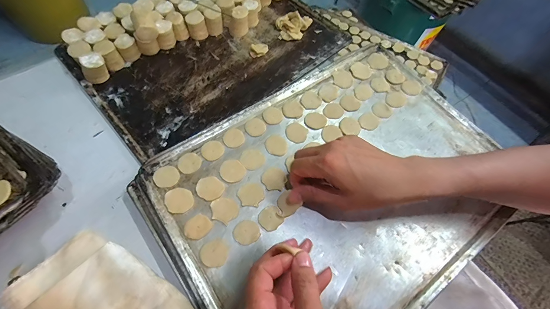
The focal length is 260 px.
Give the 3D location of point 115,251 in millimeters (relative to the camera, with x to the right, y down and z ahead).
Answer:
(-182, 111, 300)

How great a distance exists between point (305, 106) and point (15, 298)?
1.360 feet

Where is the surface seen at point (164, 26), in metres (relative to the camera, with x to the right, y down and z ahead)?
(-0.193, -0.224, 0.460)

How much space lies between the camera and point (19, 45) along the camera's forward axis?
1592mm

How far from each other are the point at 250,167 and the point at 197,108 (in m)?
0.158

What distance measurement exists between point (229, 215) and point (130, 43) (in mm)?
347

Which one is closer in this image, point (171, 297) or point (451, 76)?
point (171, 297)

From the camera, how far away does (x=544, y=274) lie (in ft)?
3.691

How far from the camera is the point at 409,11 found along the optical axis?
1.075m

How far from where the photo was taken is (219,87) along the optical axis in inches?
18.26

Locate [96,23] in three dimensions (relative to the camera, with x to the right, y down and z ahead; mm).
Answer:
(-311, -229, 457)

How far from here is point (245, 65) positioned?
1.605 feet

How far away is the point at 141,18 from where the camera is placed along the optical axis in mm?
433

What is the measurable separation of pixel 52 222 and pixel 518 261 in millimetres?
1621

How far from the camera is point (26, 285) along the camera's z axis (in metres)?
0.278

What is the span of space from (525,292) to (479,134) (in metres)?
1.175

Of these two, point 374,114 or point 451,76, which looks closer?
point 374,114

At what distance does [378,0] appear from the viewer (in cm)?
113.0

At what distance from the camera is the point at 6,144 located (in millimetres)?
312

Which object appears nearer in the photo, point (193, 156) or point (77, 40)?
point (193, 156)

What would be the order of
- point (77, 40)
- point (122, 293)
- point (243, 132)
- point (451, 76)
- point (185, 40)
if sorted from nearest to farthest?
point (122, 293), point (243, 132), point (77, 40), point (185, 40), point (451, 76)

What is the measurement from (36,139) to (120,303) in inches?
11.32

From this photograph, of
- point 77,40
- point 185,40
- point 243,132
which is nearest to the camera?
point 243,132
